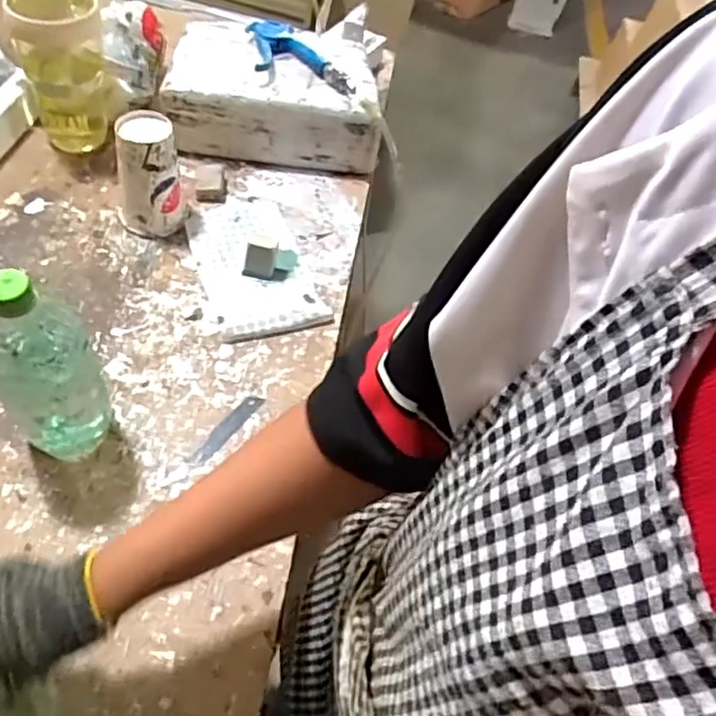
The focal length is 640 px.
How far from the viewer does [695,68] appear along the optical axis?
0.680ft

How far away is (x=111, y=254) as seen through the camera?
0.751 metres

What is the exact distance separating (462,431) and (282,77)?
26.94 inches

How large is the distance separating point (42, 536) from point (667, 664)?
51.2cm

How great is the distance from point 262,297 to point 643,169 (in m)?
0.541

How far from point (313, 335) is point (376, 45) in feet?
2.065

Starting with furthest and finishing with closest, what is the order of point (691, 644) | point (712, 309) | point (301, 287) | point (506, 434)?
point (301, 287) → point (506, 434) → point (712, 309) → point (691, 644)

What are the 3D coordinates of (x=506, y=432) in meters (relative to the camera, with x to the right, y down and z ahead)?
(0.060, 0.030, 0.269)

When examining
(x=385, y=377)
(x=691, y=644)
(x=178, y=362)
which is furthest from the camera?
(x=178, y=362)

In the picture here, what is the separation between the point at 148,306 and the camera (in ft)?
2.326

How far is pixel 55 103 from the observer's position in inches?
33.38

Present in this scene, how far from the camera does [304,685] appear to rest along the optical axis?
58.5 centimetres

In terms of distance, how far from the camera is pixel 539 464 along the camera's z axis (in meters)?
0.233

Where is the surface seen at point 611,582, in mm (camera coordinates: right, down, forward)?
(74, 66, 197)

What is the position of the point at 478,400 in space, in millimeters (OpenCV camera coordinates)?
(56, 20, 308)

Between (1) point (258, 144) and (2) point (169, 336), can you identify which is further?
(1) point (258, 144)

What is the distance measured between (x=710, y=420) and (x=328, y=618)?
445 millimetres

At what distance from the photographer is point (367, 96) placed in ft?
2.788

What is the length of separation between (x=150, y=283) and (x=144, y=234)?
84 millimetres

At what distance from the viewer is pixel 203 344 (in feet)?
2.238

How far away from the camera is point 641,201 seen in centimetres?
21.7

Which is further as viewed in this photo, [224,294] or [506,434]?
[224,294]

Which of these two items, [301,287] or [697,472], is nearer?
[697,472]
